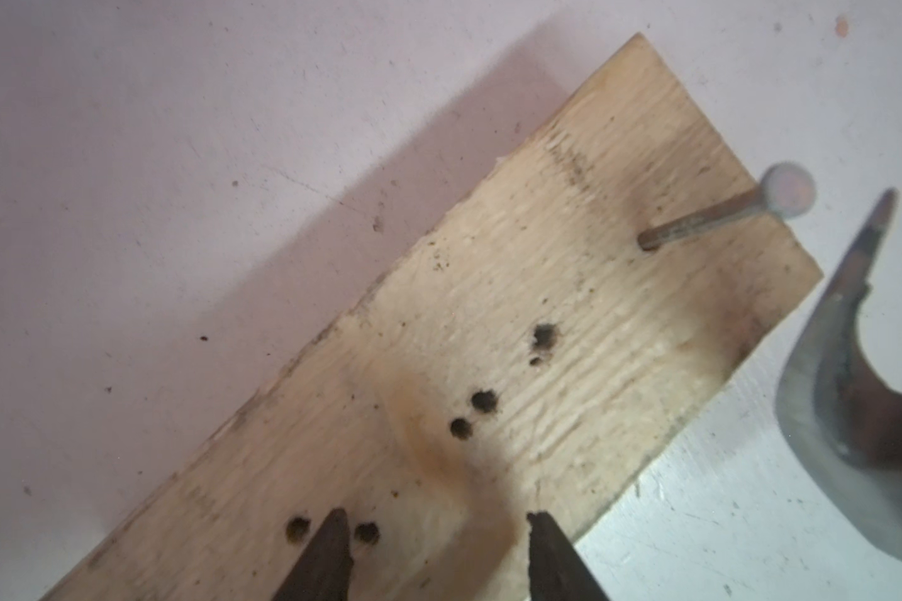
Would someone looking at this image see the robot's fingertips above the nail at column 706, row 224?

no

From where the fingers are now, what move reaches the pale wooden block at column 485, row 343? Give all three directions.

1.2cm to the right, then 3.2cm up, then 2.5cm forward

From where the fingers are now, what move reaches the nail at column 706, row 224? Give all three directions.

6.2cm to the right, then 5.8cm up, then 3.1cm forward

